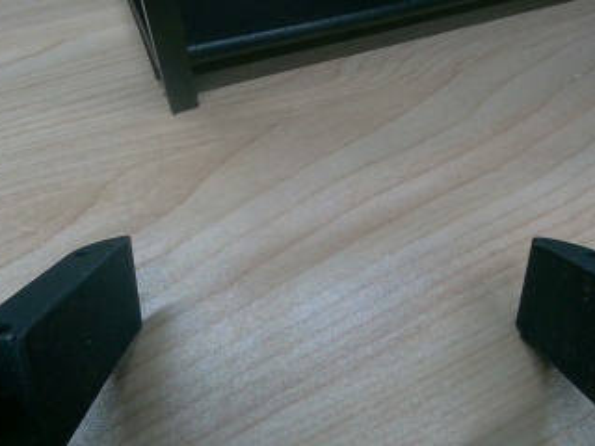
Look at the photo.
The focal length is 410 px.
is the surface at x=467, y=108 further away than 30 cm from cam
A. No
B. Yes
A.

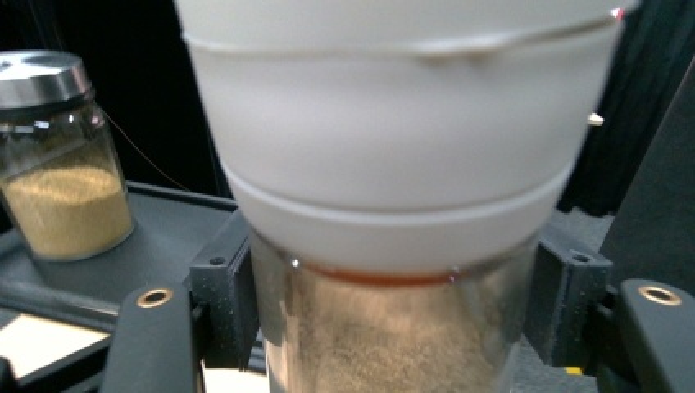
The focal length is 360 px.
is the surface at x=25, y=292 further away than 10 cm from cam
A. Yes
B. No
A.

